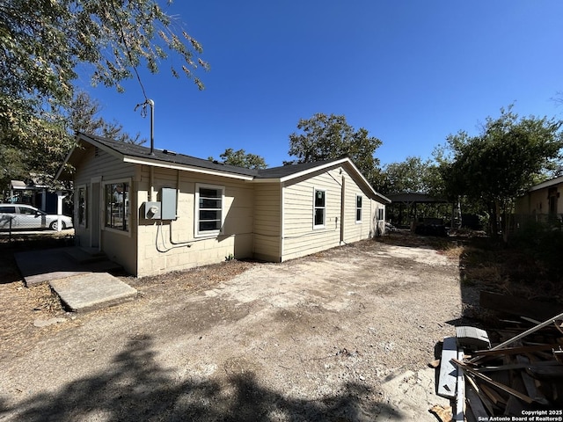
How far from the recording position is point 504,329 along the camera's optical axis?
3445mm

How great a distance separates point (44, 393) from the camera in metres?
2.22

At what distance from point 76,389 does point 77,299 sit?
2.48 m

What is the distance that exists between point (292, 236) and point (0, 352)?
6505 mm

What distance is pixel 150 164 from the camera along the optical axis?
537 cm

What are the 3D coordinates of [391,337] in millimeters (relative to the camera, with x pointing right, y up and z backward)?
(1492, -1706, -3324)

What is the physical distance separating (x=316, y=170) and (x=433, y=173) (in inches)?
586

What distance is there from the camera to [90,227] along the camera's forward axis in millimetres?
7785

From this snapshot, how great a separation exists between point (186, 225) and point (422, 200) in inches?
811

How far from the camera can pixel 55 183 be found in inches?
560

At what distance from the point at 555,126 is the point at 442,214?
20.2 m

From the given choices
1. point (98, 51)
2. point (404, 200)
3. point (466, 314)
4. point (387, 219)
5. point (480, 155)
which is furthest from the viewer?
point (387, 219)

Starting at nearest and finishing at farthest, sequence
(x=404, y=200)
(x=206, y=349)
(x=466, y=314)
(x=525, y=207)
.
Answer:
(x=206, y=349) < (x=466, y=314) < (x=525, y=207) < (x=404, y=200)

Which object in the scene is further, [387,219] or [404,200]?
[387,219]

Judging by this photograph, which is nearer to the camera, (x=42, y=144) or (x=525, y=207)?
(x=42, y=144)

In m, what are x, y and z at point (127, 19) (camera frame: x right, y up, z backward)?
(-3.18, 3.94, -5.07)

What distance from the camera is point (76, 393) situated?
222cm

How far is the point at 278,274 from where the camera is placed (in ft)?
20.9

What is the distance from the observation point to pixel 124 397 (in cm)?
218

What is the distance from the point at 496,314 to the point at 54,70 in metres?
9.27

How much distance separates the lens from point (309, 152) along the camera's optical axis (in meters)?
25.3

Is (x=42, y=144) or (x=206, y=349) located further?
(x=42, y=144)

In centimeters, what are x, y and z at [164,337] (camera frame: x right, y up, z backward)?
(-153, -165, -322)
